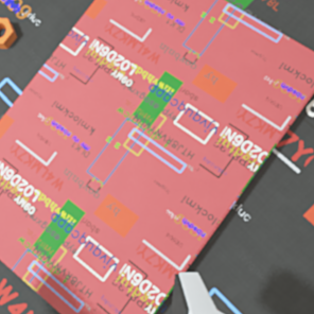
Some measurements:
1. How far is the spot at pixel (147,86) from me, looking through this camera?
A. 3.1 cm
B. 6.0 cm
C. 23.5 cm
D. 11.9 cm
C.
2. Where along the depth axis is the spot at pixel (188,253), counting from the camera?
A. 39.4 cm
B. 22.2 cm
B.
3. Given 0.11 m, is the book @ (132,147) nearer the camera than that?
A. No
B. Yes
A.
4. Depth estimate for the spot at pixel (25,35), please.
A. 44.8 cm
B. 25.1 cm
B.
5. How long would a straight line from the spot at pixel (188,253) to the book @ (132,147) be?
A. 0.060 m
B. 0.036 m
A.
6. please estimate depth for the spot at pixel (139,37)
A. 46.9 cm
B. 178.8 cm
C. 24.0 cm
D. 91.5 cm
C.
